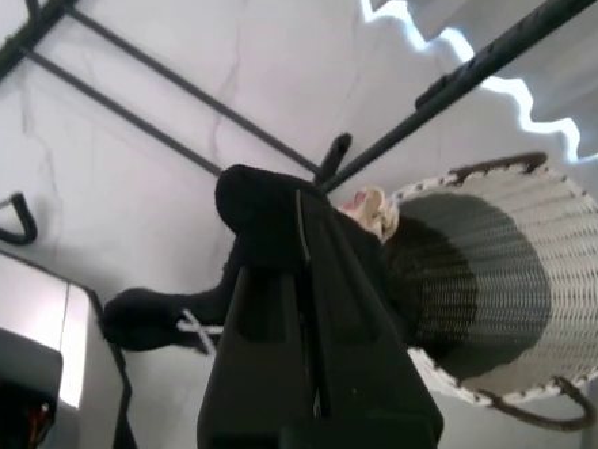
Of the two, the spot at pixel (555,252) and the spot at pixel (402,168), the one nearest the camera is the spot at pixel (555,252).
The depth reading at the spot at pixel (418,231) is 38.7 inches.
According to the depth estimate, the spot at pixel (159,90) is 38.5 inches from the camera.
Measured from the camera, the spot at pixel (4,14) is 34.5 inches away.
